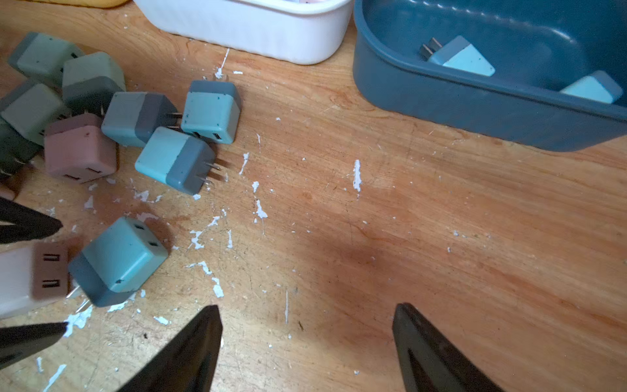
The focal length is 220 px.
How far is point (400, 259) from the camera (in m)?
0.177
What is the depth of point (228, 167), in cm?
20.1
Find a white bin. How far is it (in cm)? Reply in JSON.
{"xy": [245, 30], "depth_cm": 20.6}
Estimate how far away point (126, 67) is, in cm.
23.4
